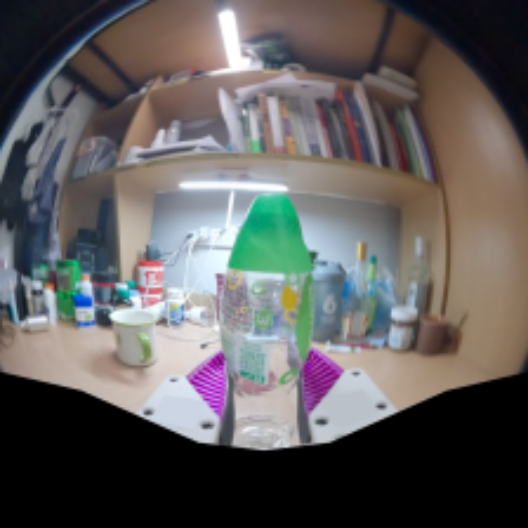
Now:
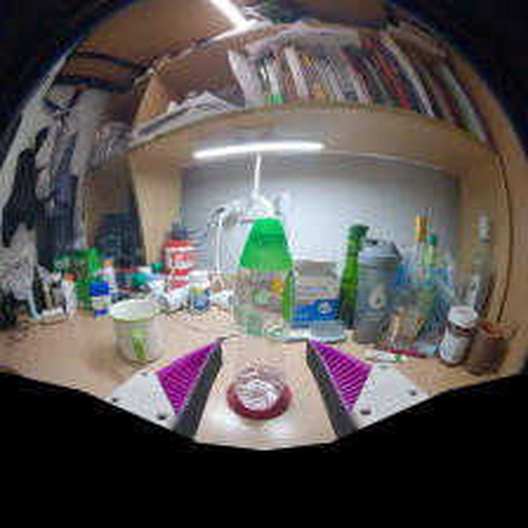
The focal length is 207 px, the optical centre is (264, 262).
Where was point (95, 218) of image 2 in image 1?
[68, 231]
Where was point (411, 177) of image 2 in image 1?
[355, 211]
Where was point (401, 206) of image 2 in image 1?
[346, 235]
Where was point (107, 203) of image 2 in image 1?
[80, 218]
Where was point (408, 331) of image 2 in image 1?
[357, 330]
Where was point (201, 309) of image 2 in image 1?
[178, 323]
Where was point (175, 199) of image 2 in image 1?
[148, 222]
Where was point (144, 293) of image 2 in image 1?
[128, 306]
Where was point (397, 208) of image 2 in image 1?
[342, 237]
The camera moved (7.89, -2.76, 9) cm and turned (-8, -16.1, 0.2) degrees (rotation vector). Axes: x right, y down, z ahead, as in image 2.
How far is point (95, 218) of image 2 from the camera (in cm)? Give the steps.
In image 1: (68, 231)
Lens distortion: too large to triangulate
Depth by eye ≈ 63.9 cm
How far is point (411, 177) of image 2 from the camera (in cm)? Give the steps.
In image 1: (355, 211)
Lens distortion: too large to triangulate
Depth by eye ≈ 49.4 cm
